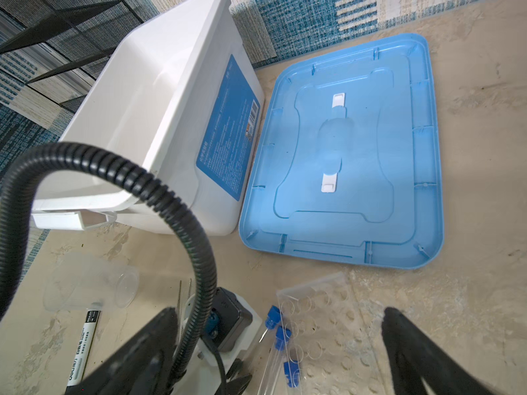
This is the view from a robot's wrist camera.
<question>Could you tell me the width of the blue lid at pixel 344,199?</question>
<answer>25.2 centimetres</answer>
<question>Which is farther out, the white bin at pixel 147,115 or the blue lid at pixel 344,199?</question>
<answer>The white bin</answer>
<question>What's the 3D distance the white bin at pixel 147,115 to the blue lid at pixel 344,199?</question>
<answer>38.6 centimetres</answer>
